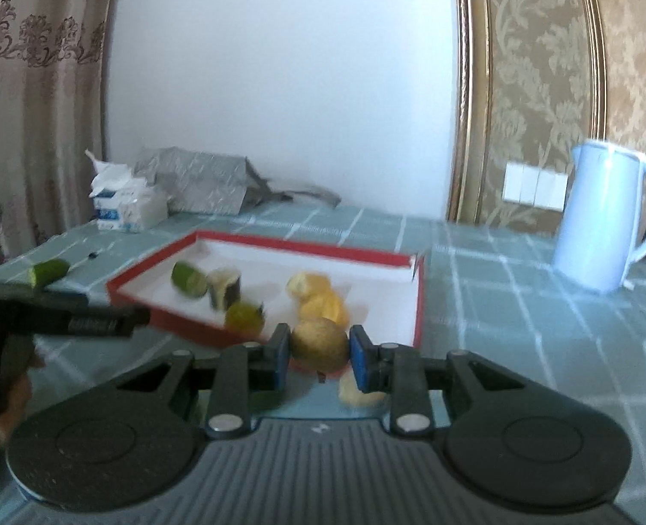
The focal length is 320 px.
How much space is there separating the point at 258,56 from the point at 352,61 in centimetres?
27.9

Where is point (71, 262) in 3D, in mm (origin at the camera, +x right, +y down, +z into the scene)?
(-413, 3, 407)

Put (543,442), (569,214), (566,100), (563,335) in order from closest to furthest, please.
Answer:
(543,442) < (563,335) < (569,214) < (566,100)

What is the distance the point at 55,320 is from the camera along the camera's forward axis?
0.138 m

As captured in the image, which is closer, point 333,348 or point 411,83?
point 333,348

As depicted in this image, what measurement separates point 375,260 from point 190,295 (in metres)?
0.228

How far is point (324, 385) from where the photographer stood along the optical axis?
0.242 m

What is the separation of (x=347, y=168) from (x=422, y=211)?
233 mm

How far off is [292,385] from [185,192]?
52.6 centimetres

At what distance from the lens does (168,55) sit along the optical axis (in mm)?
830

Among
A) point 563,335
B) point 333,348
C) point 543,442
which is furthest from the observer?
point 563,335

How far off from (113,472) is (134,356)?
259 mm

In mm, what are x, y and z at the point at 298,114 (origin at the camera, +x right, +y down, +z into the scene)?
(-66, -407, 814)

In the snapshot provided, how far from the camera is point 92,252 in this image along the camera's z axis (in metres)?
0.436

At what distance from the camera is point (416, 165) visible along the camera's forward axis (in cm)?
78.5

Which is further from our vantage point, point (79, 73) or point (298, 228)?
point (79, 73)

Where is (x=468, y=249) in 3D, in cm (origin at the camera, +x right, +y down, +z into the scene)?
(25.3, -2.2, 51.7)

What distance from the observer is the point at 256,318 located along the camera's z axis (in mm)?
278

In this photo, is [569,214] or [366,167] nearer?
[569,214]

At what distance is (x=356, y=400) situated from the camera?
0.195 meters

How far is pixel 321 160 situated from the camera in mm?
848

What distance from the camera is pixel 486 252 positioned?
1.653 feet

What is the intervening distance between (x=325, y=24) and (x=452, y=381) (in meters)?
0.915
